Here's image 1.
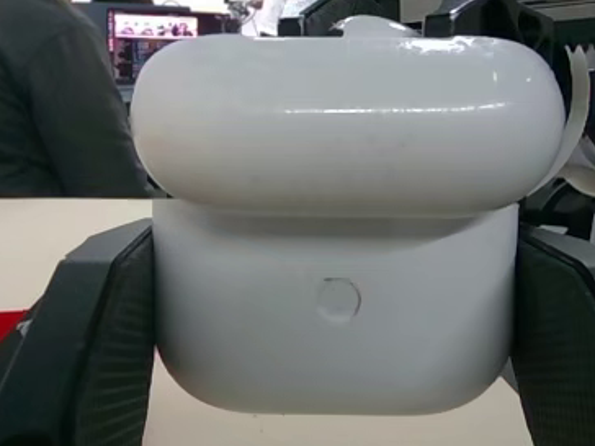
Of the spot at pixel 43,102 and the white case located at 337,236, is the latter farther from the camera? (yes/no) No.
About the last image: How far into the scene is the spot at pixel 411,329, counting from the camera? About 8.4 cm from the camera.
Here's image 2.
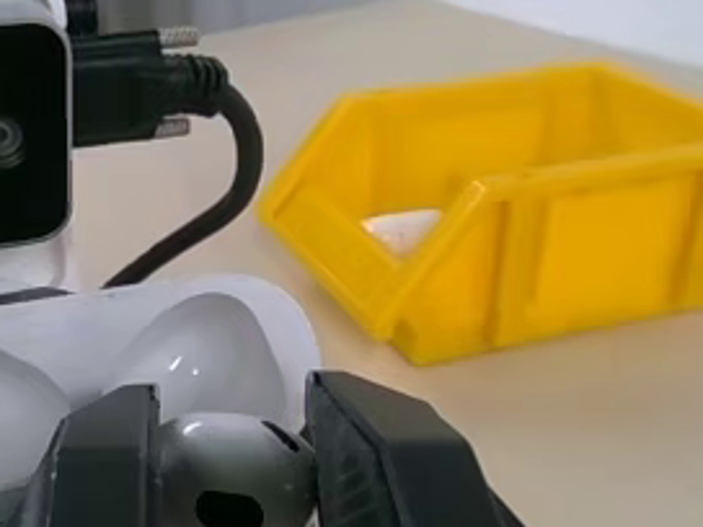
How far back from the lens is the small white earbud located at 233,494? 9.5 cm from the camera.
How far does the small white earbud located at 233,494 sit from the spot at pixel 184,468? That's roughly 0.6 cm.
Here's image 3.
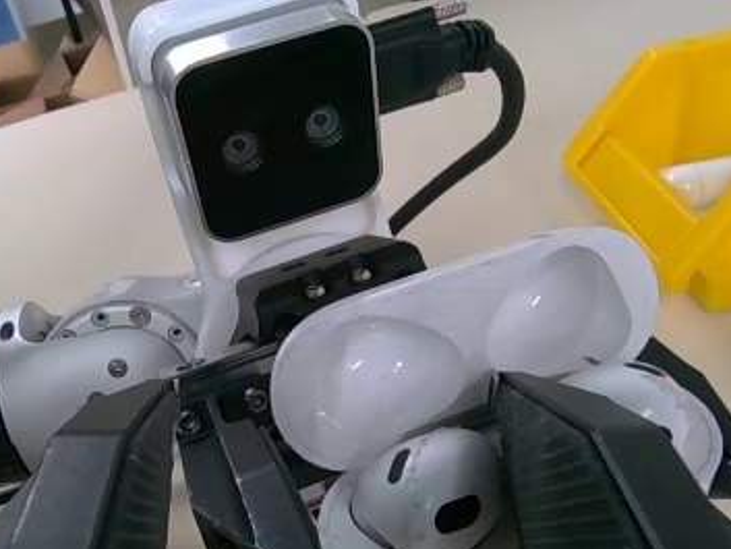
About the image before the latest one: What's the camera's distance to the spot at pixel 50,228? The camera is 17.8 cm from the spot at pixel 50,228.
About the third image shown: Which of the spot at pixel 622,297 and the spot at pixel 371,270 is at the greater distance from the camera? The spot at pixel 371,270 is the farther one.
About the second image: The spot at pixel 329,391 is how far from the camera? The camera is 9.2 cm from the spot at pixel 329,391.
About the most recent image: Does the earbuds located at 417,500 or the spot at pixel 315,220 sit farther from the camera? Farther: the spot at pixel 315,220
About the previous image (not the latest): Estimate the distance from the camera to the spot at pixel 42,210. 17.5 cm from the camera.
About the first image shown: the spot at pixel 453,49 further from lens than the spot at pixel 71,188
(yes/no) No.
